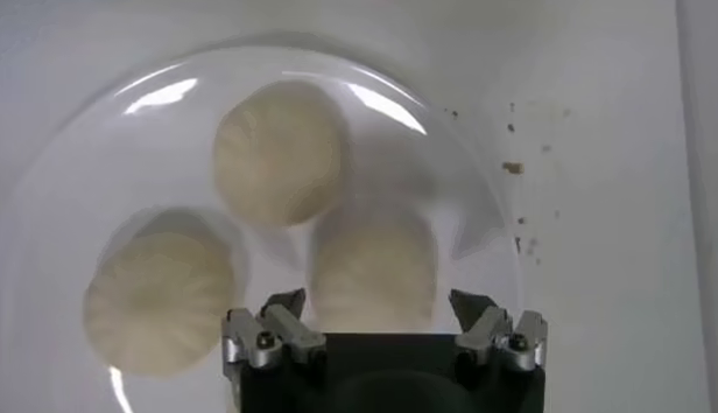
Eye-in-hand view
(1) checking depth order, the point at (704, 148) or the point at (266, 153) nearer the camera?
a. the point at (704, 148)
b. the point at (266, 153)
Solution: b
(2) What's the camera depth reading for the point at (363, 141)?
a. 12 centimetres
b. 25 centimetres
Solution: b
(3) What distance is the point at (135, 85) from the camera at?
a. 22 centimetres
b. 13 centimetres
Solution: a
(4) Give me the range from the camera to the point at (46, 71).
a. 24 centimetres
b. 13 centimetres
c. 4 centimetres
d. 7 centimetres
Solution: a
(5) Distance of the point at (195, 49) from the lens?
a. 6 centimetres
b. 9 centimetres
c. 25 centimetres
d. 15 centimetres
Solution: c
(6) The point at (195, 49) from the point at (266, 153), distance?
a. 18 centimetres
b. 4 centimetres
c. 9 centimetres
Solution: c
